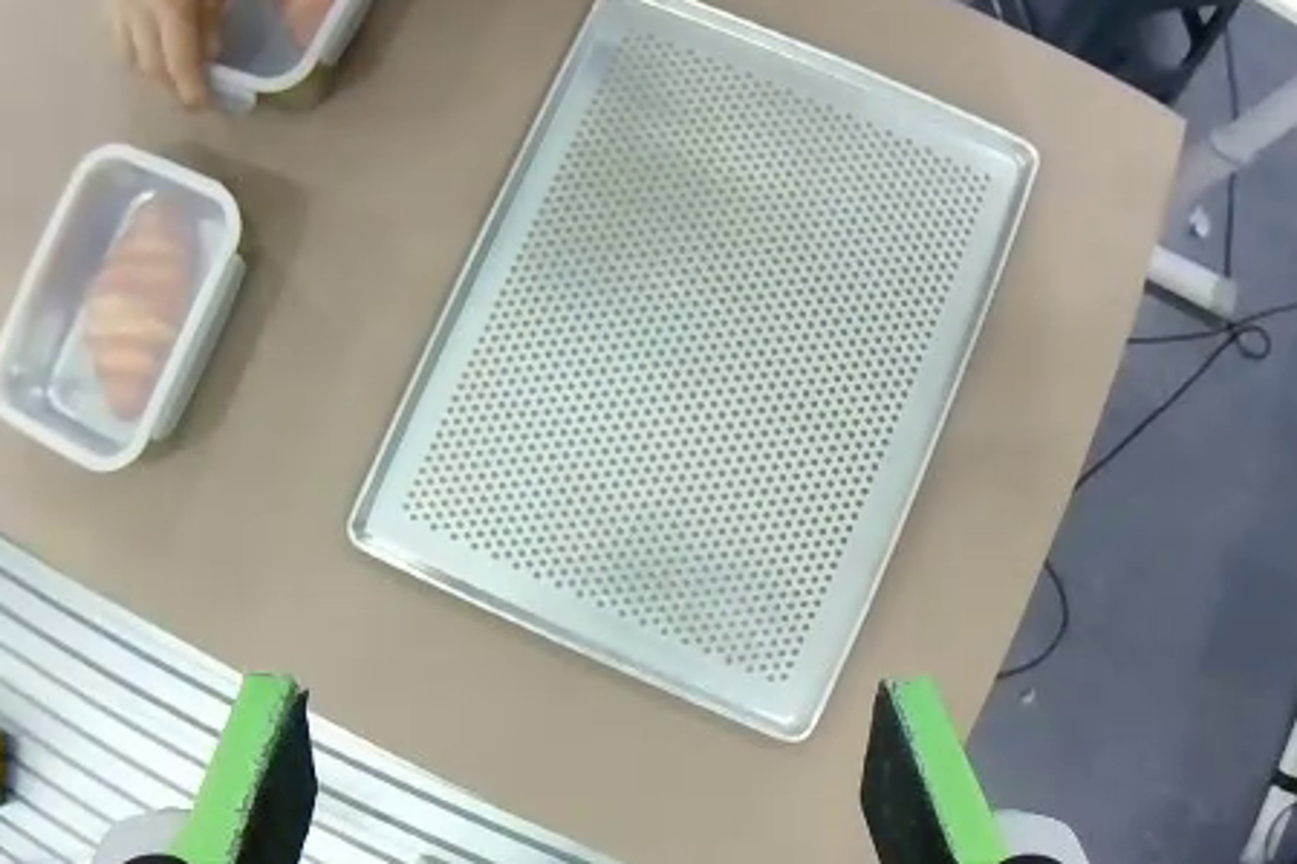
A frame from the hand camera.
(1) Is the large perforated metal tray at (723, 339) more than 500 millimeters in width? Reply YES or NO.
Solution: NO.
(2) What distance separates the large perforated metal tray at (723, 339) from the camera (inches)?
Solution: 25.1 inches.
